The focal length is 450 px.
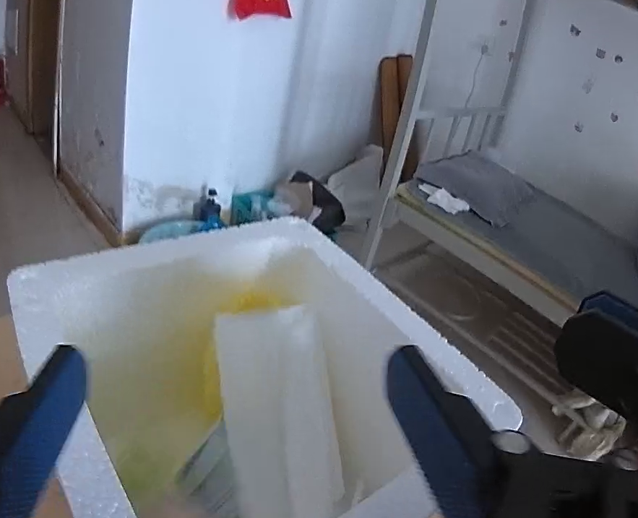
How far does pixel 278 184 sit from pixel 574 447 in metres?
1.622

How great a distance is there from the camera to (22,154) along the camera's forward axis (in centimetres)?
211.6

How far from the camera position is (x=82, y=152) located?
168.4cm

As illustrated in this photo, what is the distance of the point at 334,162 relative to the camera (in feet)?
7.487

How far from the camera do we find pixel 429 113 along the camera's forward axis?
1415 millimetres

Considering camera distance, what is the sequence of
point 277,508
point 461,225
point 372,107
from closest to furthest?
1. point 277,508
2. point 461,225
3. point 372,107

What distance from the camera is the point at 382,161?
224.4 cm

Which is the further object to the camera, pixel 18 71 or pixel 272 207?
pixel 18 71

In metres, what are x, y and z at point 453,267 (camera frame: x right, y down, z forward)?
(0.605, 0.044, 1.933)

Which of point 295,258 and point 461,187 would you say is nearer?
point 295,258

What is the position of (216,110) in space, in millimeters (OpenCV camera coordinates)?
(-375, -559, 1572)

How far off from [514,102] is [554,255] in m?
0.960

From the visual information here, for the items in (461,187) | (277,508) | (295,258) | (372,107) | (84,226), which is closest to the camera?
(277,508)

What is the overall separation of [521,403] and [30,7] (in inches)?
124.41

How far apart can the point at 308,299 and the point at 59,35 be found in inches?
81.02

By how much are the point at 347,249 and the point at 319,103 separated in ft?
2.222

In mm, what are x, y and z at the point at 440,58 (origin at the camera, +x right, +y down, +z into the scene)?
(677, -1027, 2116)

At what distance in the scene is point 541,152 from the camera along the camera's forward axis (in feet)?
6.327

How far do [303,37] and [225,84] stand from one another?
0.411m

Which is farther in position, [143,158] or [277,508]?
[143,158]

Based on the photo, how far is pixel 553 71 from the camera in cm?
177.2

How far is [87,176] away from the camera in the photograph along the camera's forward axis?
5.599 ft

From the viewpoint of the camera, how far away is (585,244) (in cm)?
152.5
